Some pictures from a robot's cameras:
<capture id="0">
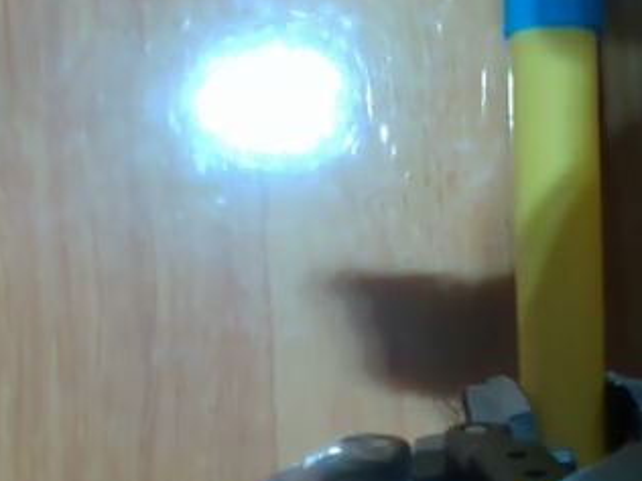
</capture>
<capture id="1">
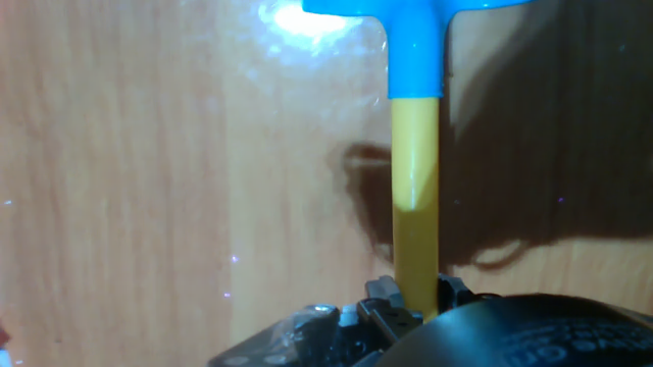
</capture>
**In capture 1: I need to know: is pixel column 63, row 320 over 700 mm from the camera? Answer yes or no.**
no

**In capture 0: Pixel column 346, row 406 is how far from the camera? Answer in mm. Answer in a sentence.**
The estimated depth of pixel column 346, row 406 from the camera is 257 mm.

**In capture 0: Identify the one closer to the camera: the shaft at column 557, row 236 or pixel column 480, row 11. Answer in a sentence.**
Of pixel column 480, row 11 and the shaft at column 557, row 236, the one nearer the lens is the shaft at column 557, row 236.

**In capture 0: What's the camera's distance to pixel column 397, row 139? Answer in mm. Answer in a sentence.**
Pixel column 397, row 139 is at a depth of 242 mm.

